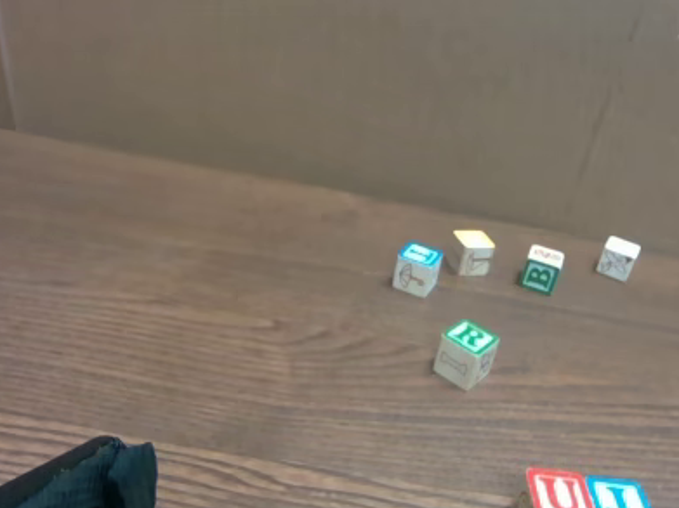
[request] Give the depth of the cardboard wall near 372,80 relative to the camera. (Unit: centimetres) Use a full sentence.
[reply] The camera sees the cardboard wall near 372,80 at a depth of 57.6cm.
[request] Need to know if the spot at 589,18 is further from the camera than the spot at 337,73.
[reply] No
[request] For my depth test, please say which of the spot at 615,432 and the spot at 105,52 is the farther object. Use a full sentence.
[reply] Measured from the camera, the farther of the spot at 615,432 and the spot at 105,52 is the spot at 105,52.
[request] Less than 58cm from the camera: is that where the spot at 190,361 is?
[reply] Yes
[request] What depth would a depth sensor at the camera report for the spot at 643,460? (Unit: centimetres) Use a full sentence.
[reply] The distance between the lens and the spot at 643,460 is 32.2cm.
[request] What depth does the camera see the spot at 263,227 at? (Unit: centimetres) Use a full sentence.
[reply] The camera's distance to the spot at 263,227 comes out to 52.9cm.
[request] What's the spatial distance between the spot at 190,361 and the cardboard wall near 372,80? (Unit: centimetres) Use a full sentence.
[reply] Measured point to point, the spot at 190,361 and the cardboard wall near 372,80 are 34.8cm apart.
